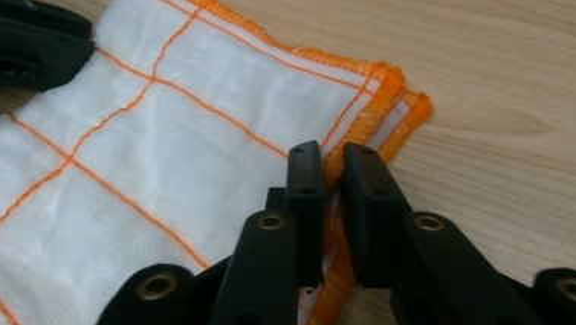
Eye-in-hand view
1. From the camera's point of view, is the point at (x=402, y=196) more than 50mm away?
Yep.
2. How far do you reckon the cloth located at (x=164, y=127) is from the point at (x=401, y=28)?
110mm.
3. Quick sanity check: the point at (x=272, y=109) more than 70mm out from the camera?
Yep.
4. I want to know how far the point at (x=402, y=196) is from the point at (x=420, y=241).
12mm.
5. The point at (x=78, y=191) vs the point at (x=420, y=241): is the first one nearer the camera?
Nope.
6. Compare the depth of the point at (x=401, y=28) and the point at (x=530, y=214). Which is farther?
The point at (x=401, y=28).
